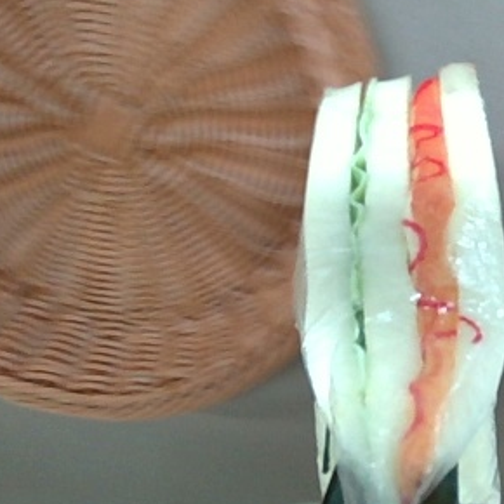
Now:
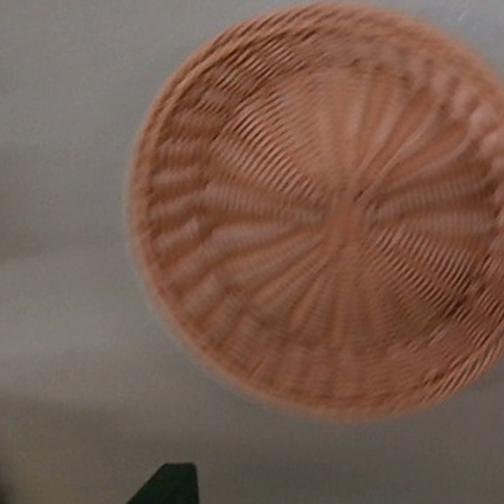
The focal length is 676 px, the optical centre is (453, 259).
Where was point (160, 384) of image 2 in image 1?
out of view
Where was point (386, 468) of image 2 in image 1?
[99, 489]
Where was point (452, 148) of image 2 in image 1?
[281, 78]
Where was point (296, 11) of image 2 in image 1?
out of view
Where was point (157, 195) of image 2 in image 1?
out of view
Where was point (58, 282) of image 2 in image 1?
out of view
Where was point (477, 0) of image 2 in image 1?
out of view
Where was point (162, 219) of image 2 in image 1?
out of view
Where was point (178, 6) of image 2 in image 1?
out of view
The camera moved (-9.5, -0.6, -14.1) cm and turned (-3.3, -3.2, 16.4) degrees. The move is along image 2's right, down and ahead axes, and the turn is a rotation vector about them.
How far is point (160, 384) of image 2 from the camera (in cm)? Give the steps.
Same point in image 1: out of view, so can't triangulate
Depth by eye ≈ 56.0 cm
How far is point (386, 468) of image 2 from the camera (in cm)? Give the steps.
Same point in image 1: (99, 489)
Lens distortion: small
Corrected for the turn = (99, 489) rotated by (3.3, 3.2, -16.4) degrees = (222, 523)
Shift in x = 222 - 386 = -164 px
Pixels from centre = 222 - 453 = -231 px
Depth = (focal length × move right - pixels from centre × move ahead) / shift = (676 × (-9.5) - (-231) × (-14.1)) / (-164) = (-6422 - 3257.1) / (-164) = -9679.1 / (-164) = 59.0 cm
